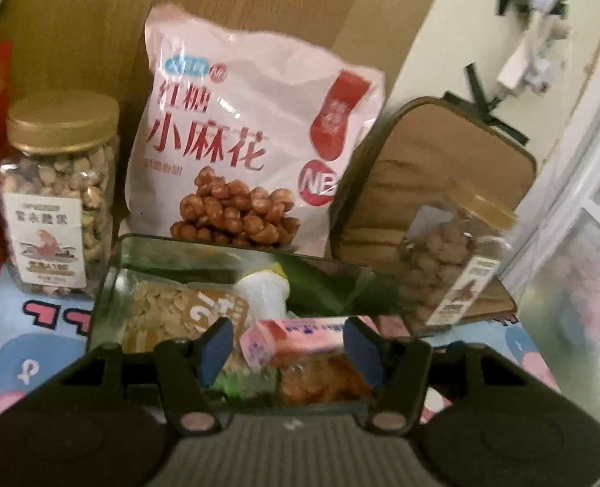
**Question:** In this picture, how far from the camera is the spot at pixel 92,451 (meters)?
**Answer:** approx. 0.043 m

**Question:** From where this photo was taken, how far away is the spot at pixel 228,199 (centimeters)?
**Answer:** approx. 25.5 cm

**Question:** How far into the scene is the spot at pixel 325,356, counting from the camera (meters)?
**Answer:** approx. 0.181 m

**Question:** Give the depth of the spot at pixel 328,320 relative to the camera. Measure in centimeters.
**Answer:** approx. 21.0 cm

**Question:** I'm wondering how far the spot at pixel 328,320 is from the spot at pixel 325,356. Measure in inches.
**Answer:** approx. 1.3 in

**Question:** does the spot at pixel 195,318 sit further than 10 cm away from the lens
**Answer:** yes

